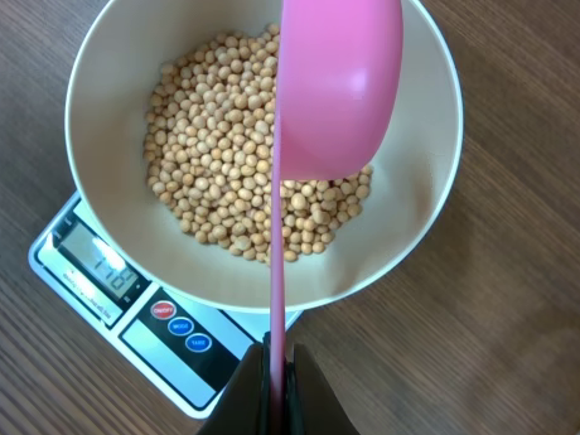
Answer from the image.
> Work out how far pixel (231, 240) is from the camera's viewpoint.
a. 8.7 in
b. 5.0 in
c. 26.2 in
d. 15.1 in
a
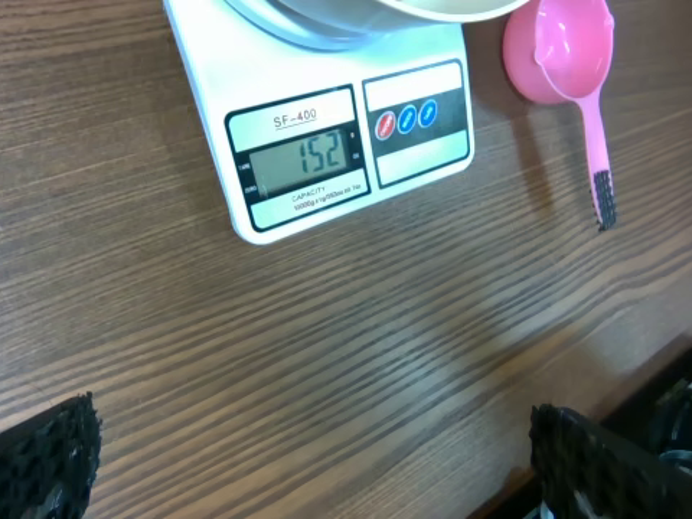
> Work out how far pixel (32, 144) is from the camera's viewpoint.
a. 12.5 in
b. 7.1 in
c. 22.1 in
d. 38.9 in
b
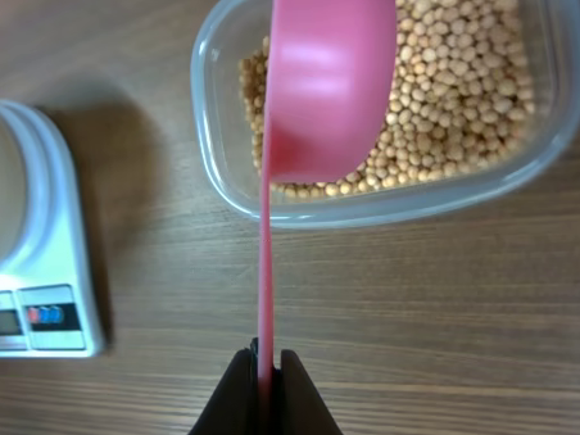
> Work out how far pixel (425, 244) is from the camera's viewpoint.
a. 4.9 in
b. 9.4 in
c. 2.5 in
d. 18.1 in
b
